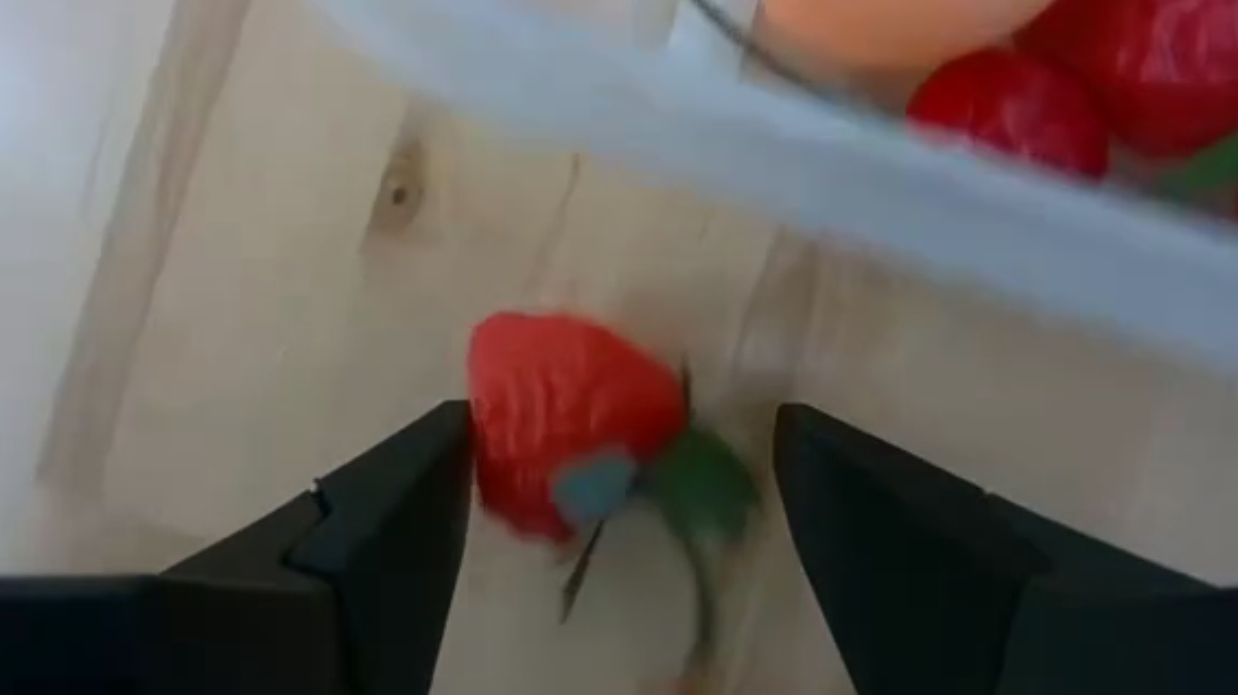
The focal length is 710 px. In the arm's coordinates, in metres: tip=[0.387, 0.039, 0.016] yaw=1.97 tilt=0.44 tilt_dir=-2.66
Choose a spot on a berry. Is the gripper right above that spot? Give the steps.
Berry: pixel (569, 416)
Where the gripper would land: (627, 431)
Gap right in the image ≈ -0.009 m
Gap up in the image ≈ 0.003 m
Image right, in the arm's axes = (cos(yaw), sin(yaw)) = (cos(1.97), sin(1.97)) = (-0.389, 0.921)
Image up, in the arm's axes = (-sin(yaw), cos(yaw)) = (-0.921, -0.389)
Move = gap right * image right + gap up * image up = -0.009 * (-0.389, 0.921) + 0.003 * (-0.921, -0.389) = (0.001, -0.009) m
Target = tip + move = (0.387, 0.039) + (0.001, -0.009) = (0.388, 0.030) m
Distance to move = sqrt(0.001^2 + (-0.009)^2) = 0.009 m
Lined up (within 0.02 m)? 0.009 < 0.02, so yes
